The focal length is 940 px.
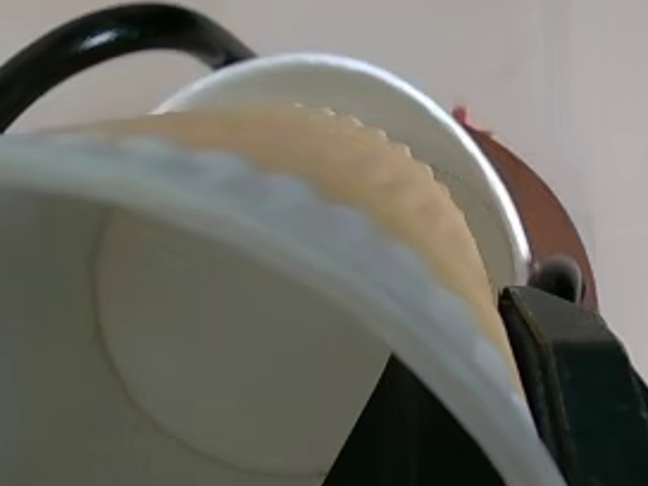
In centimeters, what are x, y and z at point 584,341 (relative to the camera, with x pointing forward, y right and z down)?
(7.4, 2.1, 0.8)

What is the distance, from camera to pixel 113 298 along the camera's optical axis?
0.130 m

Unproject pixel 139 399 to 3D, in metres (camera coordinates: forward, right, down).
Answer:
(0.133, -0.026, 0.022)

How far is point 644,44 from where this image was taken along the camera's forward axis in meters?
0.233

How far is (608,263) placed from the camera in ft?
0.761

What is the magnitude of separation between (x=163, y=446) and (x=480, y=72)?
5.74 inches

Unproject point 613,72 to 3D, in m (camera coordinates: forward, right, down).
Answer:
(0.234, 0.073, -0.043)

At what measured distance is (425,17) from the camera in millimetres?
248

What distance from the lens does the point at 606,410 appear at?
0.068 meters

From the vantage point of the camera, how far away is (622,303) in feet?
0.757

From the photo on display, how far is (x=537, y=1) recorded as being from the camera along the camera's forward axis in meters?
0.240

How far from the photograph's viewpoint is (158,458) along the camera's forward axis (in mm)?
133

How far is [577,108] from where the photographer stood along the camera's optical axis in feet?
0.774

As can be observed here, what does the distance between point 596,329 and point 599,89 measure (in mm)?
171
